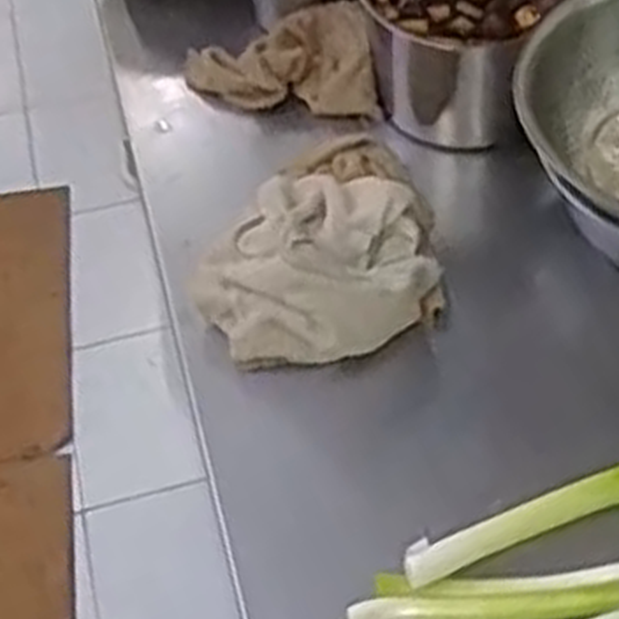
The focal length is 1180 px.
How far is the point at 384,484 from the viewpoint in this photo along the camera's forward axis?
2.493ft

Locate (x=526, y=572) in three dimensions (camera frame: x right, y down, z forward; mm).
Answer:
(135, 164, 722)

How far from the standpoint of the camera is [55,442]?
1.854 metres

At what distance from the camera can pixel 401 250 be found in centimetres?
85.7

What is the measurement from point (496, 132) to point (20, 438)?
3.714ft

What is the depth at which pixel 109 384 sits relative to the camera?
1913mm

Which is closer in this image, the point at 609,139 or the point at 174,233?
the point at 609,139

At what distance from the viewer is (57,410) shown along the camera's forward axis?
1890mm

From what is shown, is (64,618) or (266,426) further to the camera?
(64,618)

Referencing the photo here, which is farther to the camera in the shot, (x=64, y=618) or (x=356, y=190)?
(x=64, y=618)

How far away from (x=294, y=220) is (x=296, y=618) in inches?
11.43

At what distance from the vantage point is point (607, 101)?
87.6 centimetres

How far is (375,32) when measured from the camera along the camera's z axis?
0.927m

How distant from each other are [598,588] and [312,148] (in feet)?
1.411

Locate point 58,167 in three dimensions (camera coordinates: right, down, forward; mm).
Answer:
(-458, -259, 2218)

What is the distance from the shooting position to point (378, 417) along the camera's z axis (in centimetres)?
79.4

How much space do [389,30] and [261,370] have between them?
283 mm

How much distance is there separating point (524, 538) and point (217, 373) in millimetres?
245

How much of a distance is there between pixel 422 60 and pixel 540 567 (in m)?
0.413

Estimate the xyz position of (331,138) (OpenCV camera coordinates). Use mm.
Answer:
(19, -138, 964)

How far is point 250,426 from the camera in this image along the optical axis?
0.806 metres

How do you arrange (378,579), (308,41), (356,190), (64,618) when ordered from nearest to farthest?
(378,579)
(356,190)
(308,41)
(64,618)

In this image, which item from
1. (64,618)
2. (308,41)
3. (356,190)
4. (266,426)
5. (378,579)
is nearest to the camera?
(378,579)
